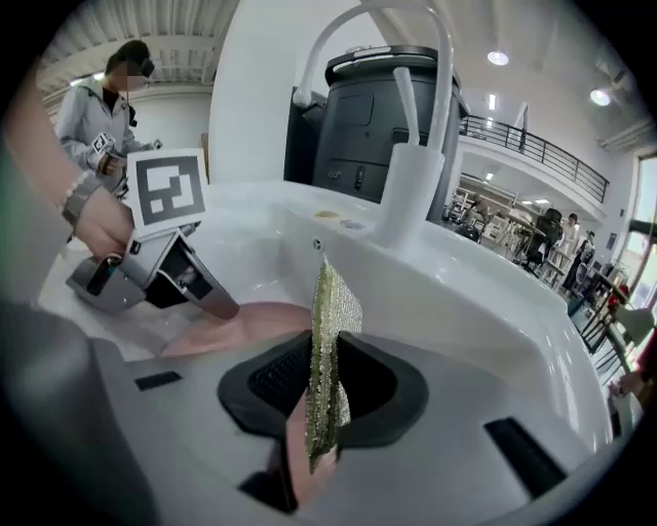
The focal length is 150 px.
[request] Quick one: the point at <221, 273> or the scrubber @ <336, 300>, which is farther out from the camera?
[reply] point at <221, 273>
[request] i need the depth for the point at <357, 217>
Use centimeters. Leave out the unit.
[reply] 26.1
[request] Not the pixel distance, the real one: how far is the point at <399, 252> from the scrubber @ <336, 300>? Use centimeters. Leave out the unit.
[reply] 9.7
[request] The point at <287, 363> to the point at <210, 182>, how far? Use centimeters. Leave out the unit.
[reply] 50.1
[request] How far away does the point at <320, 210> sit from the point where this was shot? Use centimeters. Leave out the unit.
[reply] 27.9
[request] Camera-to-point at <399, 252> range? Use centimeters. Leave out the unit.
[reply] 16.3
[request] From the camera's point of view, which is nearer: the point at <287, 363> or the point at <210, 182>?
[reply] point at <287, 363>
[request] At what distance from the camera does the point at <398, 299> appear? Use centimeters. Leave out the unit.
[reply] 15.1
